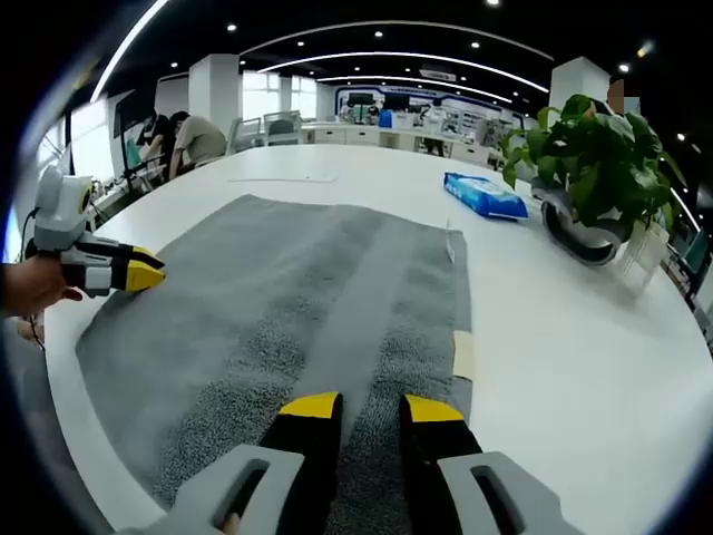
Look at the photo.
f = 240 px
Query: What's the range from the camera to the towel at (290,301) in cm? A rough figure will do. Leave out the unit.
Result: 17
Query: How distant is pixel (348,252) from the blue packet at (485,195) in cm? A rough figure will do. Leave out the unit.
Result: 27
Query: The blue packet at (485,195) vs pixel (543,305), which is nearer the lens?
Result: pixel (543,305)
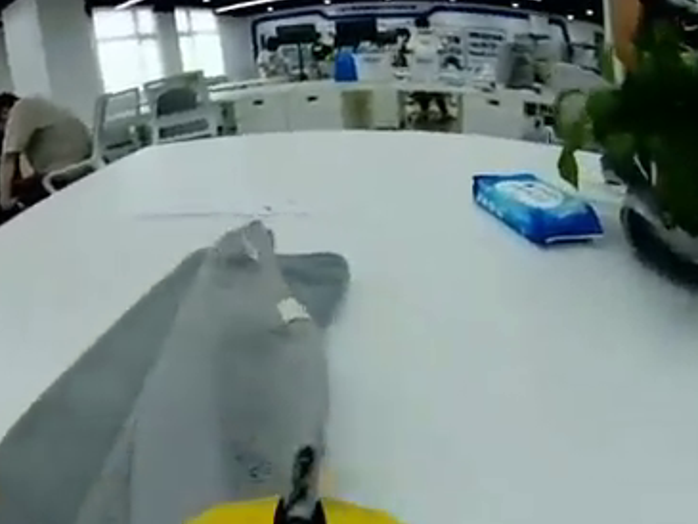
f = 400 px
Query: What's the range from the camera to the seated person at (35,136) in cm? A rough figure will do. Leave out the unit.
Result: 154
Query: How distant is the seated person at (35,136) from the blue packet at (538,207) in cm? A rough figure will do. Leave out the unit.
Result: 219
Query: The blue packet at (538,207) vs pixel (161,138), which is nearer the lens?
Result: blue packet at (538,207)
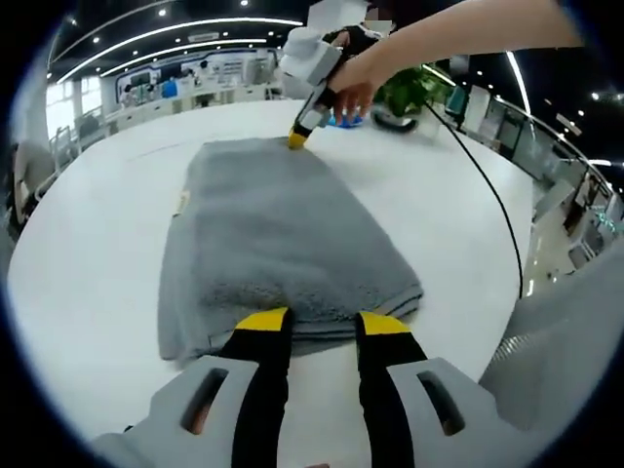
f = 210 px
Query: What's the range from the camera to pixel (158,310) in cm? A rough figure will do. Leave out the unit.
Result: 11
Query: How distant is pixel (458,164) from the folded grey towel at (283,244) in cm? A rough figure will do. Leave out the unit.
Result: 56
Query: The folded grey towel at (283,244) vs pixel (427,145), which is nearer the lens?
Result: folded grey towel at (283,244)
